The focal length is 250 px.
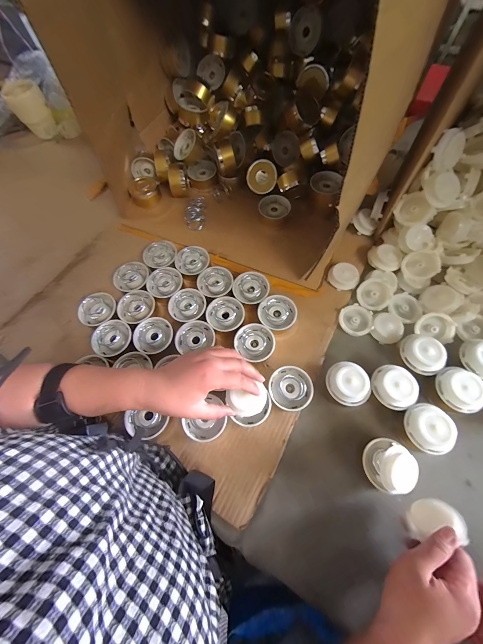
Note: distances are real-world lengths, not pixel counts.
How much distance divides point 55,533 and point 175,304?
1.127ft

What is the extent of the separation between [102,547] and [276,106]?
771 millimetres

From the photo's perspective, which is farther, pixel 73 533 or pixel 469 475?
pixel 469 475

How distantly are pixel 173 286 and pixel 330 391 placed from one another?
33.7cm

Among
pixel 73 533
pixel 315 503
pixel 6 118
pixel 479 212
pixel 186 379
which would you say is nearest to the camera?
pixel 73 533

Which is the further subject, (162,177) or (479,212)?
(162,177)

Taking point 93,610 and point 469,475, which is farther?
point 469,475

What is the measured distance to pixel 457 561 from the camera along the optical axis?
269mm

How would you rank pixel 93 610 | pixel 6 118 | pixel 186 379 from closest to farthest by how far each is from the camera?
pixel 93 610 < pixel 186 379 < pixel 6 118

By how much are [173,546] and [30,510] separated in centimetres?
12.1

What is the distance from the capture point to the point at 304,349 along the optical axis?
445 millimetres

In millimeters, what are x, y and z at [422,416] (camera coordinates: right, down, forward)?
(258, 134, 358)

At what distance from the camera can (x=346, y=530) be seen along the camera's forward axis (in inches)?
13.37

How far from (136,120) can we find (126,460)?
0.725 m

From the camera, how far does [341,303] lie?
471mm

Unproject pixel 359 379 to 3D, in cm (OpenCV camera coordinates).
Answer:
(17.6, 8.6, 37.6)

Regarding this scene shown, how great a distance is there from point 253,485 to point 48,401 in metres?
0.301

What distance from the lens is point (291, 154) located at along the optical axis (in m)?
0.563

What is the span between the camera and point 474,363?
15.36 inches

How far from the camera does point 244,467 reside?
38.1cm

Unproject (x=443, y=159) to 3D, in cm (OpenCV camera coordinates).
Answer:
(32.4, -26.0, 40.3)

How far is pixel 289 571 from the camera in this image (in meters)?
0.332

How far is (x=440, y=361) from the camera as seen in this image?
1.255 ft
